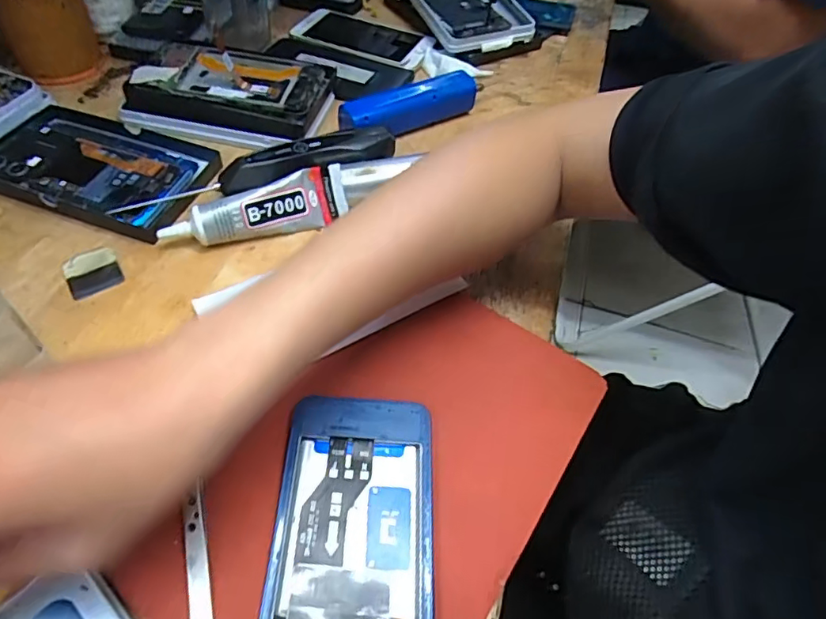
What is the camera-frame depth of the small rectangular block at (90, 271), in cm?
37.7
